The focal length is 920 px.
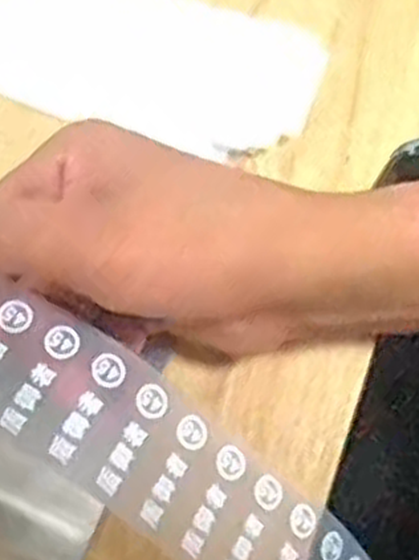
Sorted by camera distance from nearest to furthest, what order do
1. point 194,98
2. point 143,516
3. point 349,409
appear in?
point 143,516 → point 349,409 → point 194,98

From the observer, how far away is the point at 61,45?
367 mm

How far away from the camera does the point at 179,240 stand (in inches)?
10.13

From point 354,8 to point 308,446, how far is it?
0.612ft

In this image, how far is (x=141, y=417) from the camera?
27.4cm

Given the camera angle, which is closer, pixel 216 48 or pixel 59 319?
pixel 59 319

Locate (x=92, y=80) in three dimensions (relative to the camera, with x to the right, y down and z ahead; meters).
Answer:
(-0.047, -0.079, 0.362)

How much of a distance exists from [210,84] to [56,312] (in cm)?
12.7

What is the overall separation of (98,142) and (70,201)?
2.4 centimetres

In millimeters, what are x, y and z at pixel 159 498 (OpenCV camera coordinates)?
(-15, 64, 270)

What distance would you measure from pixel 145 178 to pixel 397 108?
0.146 metres

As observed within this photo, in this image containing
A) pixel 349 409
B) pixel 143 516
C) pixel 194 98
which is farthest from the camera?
pixel 194 98

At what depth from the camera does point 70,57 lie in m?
0.366

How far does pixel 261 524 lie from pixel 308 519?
19 millimetres

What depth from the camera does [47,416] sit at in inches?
10.34

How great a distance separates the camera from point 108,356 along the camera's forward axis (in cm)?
27.6

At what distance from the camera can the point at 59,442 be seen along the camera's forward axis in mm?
260

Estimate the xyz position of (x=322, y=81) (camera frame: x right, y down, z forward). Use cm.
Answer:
(4.4, -7.8, 36.2)

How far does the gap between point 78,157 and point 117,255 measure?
3.6 cm

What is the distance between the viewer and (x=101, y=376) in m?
0.273

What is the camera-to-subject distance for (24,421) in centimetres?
26.1

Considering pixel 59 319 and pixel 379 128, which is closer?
pixel 59 319
